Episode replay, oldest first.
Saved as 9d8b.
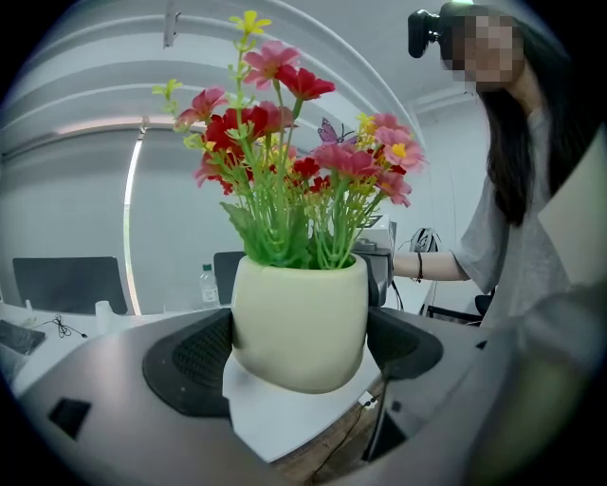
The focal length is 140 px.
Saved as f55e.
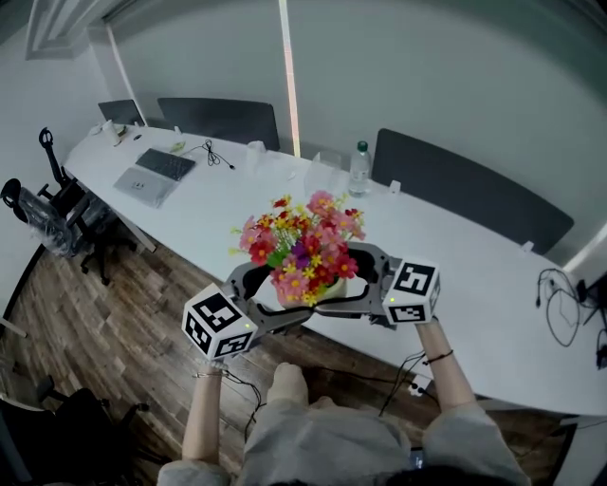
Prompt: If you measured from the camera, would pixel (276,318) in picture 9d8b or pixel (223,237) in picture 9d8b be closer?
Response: pixel (276,318) in picture 9d8b

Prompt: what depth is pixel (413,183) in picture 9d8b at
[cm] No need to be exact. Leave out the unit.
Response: 150

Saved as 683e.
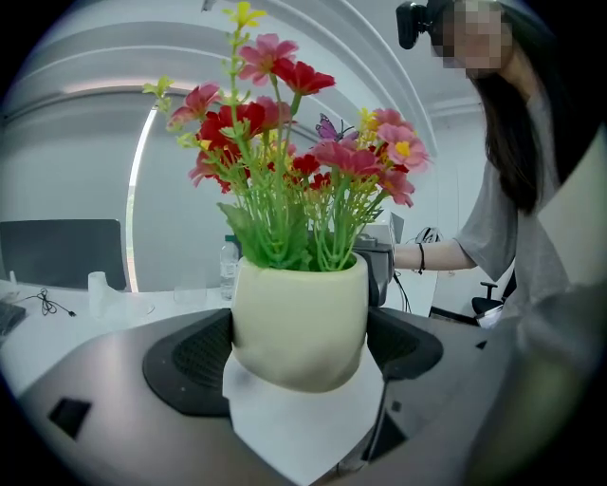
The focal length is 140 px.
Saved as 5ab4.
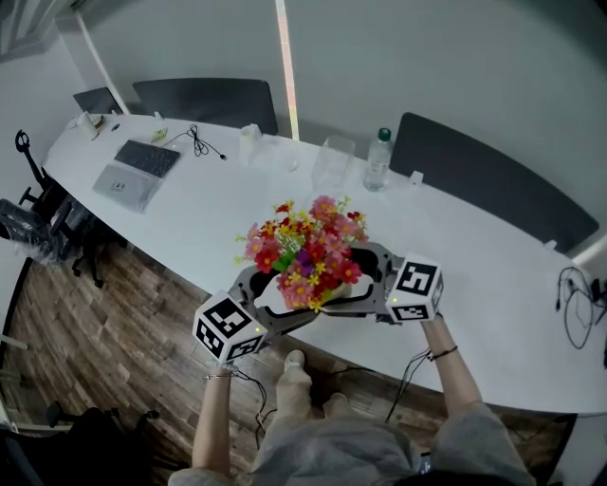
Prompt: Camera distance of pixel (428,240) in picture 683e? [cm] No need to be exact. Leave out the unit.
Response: 119

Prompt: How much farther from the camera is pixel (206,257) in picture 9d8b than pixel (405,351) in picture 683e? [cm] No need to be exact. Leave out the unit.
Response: 68

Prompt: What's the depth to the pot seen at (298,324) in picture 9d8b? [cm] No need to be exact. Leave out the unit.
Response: 6

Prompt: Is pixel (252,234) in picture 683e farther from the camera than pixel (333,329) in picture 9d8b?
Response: Yes

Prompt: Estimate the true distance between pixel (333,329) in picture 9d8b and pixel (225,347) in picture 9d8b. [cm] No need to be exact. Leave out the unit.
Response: 6

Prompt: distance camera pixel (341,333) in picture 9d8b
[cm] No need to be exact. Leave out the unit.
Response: 6

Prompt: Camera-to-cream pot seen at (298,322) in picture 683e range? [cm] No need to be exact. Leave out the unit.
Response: 7

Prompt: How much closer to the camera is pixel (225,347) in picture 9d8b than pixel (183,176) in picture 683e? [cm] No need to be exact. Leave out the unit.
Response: 48

